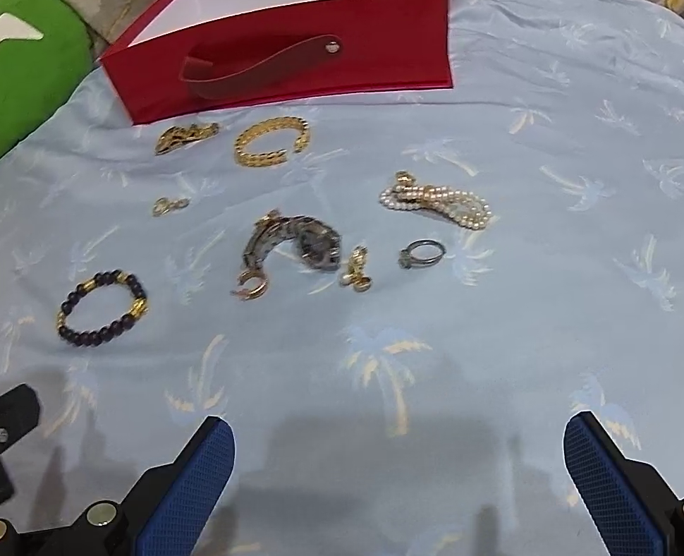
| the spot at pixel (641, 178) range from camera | 25.4 centimeters |
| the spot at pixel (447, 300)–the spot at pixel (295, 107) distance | 23.3 centimeters |
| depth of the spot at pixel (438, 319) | 20.6 centimeters |
